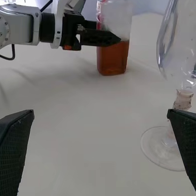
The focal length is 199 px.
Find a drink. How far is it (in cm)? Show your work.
Position in the image: (113, 57)
Endpoints: (96, 58), (127, 58)
Size in the image = 127 - 96 = 31 px
Physical size ≈ 5.8 cm
Depth = focal length * physical size / size in the image = 199 * 5.8 / 31 = 37.2 cm
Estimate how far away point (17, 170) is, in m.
0.078
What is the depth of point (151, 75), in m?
0.377
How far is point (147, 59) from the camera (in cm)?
43.2
